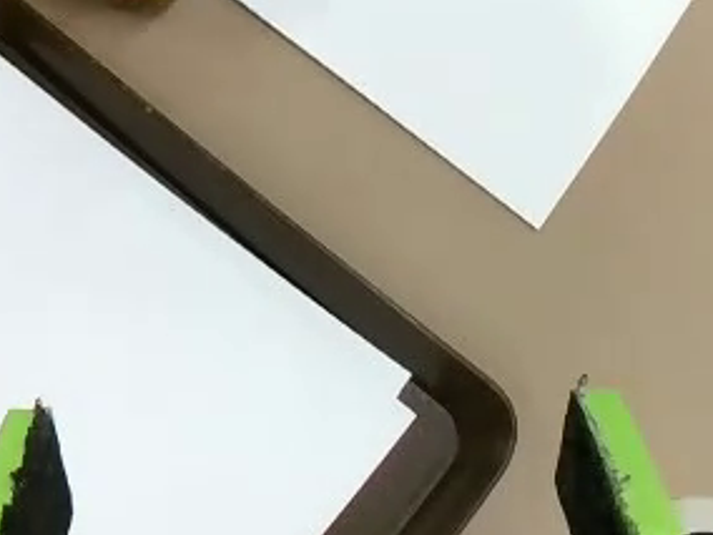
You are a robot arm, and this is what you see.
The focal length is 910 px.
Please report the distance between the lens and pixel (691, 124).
21.1 inches
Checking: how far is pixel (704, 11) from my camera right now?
22.2 inches
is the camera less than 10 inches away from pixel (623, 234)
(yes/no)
no
